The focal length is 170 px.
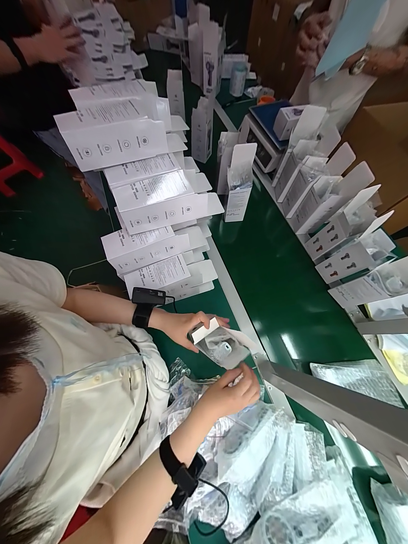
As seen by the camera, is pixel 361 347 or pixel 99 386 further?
pixel 361 347

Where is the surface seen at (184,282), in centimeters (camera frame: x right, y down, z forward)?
(-5.3, 2.9, 47.4)

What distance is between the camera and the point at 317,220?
0.586 m

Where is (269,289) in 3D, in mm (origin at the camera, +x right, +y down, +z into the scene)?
(432, 117, 1142)

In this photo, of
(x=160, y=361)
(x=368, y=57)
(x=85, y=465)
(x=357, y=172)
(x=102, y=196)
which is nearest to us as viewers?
(x=85, y=465)

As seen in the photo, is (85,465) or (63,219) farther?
(63,219)

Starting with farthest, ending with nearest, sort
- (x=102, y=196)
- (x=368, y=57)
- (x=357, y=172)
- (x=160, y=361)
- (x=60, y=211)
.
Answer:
(x=60, y=211), (x=102, y=196), (x=368, y=57), (x=357, y=172), (x=160, y=361)

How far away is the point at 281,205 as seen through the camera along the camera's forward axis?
0.711 meters

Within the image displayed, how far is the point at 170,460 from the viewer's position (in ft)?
0.945

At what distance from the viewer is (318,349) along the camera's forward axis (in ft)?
2.286

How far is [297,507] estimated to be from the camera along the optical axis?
13.81 inches

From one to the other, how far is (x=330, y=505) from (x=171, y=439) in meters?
0.359

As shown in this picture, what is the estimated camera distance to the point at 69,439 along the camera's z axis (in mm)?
174

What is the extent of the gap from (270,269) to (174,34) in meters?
1.526

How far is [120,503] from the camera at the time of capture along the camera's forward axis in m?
0.260

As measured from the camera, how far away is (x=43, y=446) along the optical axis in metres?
0.162

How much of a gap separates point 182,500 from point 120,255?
453mm

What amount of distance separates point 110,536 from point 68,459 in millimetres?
185

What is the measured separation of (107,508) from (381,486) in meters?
0.591

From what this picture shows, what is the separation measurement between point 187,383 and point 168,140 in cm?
65.2

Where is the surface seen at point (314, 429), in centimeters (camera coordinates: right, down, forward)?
(27.3, 38.8, 42.9)

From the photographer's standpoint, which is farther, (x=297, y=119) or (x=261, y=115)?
(x=261, y=115)

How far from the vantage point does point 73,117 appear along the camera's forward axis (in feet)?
1.077
